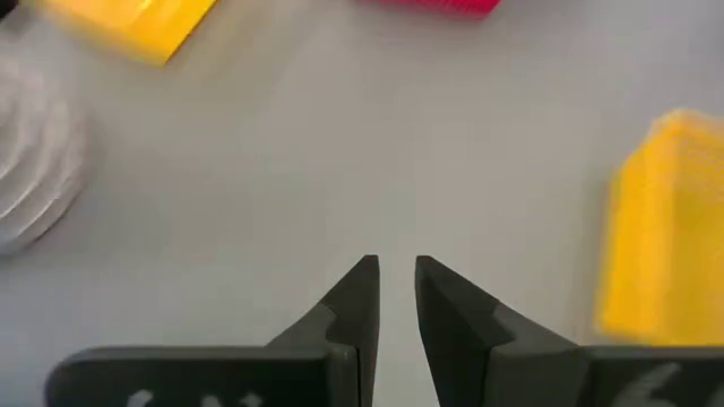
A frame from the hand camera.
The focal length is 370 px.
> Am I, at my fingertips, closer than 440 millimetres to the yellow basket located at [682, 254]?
yes
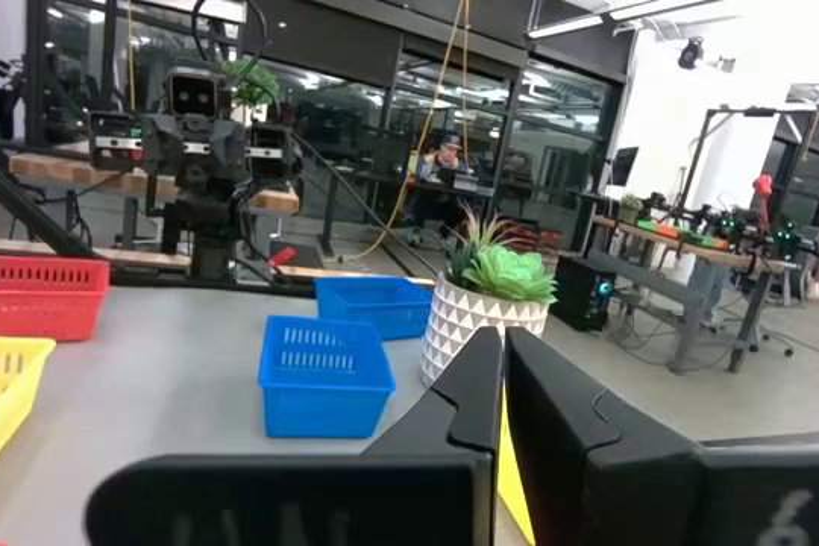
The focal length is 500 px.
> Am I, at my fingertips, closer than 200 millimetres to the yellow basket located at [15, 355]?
no
